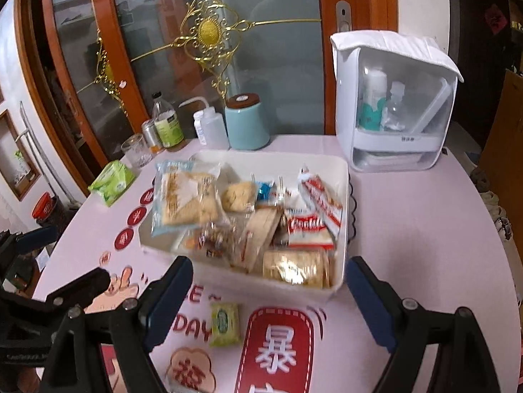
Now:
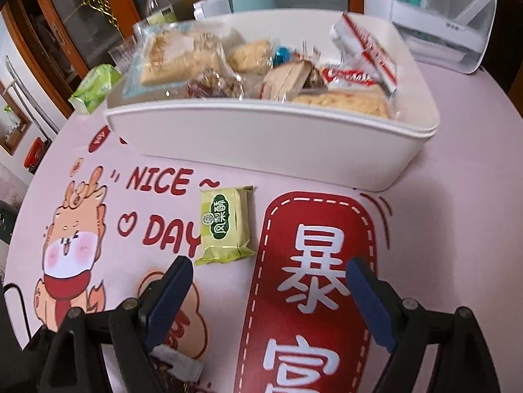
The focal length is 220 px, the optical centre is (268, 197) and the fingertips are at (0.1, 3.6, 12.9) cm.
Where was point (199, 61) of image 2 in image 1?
[203, 209]
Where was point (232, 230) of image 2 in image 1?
[230, 329]
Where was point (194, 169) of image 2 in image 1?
[204, 286]
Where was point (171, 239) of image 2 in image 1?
[192, 330]
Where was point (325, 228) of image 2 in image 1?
[283, 328]
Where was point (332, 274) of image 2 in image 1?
[286, 353]
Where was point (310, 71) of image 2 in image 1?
[280, 215]
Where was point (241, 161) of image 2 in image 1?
[234, 289]
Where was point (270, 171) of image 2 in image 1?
[252, 294]
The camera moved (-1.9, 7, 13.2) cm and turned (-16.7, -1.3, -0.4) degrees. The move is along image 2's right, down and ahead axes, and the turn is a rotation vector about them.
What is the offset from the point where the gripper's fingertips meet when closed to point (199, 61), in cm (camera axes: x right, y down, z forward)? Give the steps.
Match in image 1: (203, 209)
Lens distortion: too large to triangulate
Estimated depth ≈ 20.4 cm
Right of the camera ≈ -7.8 cm
Down from the camera ≈ -15.4 cm
Offset = (right, down, depth) - fingertips = (-7.8, -15.4, 20.4) - (0.1, 3.6, 12.9) = (-7.9, -19.0, 7.5) cm
Between the fingers? no
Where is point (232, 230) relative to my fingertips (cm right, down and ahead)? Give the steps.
Match in image 1: (230, 329)
Lens distortion: too large to triangulate
Estimated depth ≈ 15.9 cm
Right of the camera = (x - centre x) × depth / focal length = (232 - 268) × 15.9 / 220 = -2.6 cm
Down from the camera = (y - centre y) × depth / focal length = (230 - 197) × 15.9 / 220 = 2.4 cm
Offset = (right, down, depth) - fingertips = (-2.6, 2.4, 15.9) - (0.1, 3.6, 12.9) = (-2.7, -1.2, 3.0) cm
Between the fingers? no
